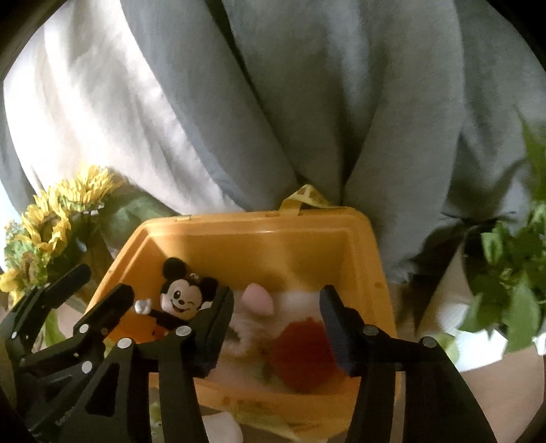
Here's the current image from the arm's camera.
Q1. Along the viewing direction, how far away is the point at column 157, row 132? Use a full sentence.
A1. From the lens, the point at column 157, row 132 is about 22.7 centimetres away.

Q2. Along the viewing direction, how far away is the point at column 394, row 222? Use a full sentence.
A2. From the lens, the point at column 394, row 222 is about 19.3 centimetres away.

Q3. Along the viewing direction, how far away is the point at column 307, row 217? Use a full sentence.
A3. From the lens, the point at column 307, row 217 is about 21.3 centimetres away.

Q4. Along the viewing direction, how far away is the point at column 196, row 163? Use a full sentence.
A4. From the lens, the point at column 196, row 163 is about 28.4 centimetres away.

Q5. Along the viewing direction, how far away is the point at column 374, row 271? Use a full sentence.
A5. From the lens, the point at column 374, row 271 is about 15.3 centimetres away.

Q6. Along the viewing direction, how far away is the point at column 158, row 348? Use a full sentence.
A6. From the lens, the point at column 158, row 348 is about 6.6 centimetres away.

